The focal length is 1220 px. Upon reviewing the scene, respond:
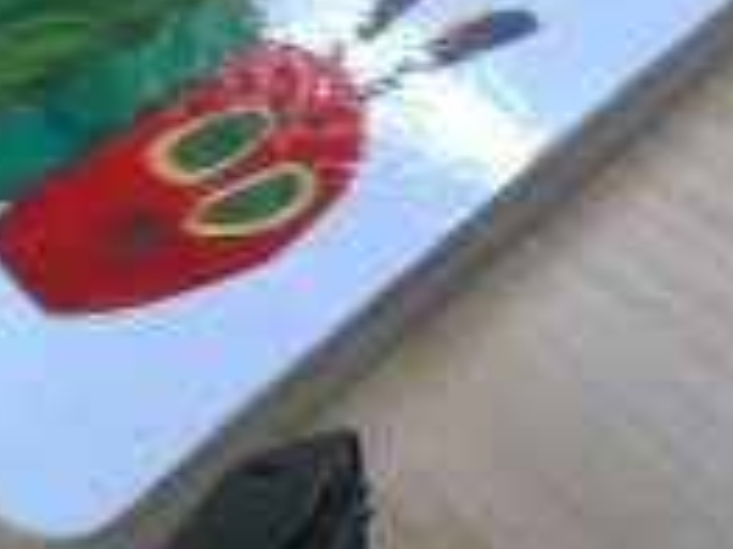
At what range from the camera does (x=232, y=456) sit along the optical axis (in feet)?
0.430

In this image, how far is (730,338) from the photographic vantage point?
13.4cm

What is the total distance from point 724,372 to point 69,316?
0.071 m

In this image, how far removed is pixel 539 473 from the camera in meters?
0.129

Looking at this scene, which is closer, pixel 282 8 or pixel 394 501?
pixel 394 501

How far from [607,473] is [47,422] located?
2.26 inches

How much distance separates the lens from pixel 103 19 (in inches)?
6.25

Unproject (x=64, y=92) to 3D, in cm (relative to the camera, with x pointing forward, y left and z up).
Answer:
(15.3, 3.4, 2.0)

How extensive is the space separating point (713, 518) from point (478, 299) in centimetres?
3.8

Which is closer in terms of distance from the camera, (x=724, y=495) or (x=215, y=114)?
(x=724, y=495)

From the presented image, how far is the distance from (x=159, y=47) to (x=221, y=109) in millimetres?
12

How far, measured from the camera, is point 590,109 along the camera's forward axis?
0.142 metres

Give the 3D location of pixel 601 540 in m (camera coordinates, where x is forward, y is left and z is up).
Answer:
(0.124, -0.025, -0.028)

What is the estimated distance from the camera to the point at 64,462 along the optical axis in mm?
127

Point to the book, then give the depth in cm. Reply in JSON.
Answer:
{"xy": [176, 92], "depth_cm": 15.1}

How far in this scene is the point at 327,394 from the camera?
0.136m

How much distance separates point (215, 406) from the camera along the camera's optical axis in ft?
0.421
